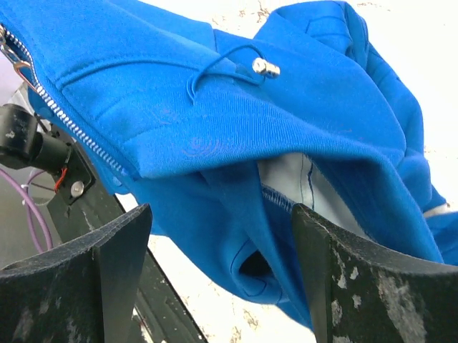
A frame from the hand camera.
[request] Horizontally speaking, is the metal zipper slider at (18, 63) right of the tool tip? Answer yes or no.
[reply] No
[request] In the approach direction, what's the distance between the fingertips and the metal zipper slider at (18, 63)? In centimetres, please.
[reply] 7 cm
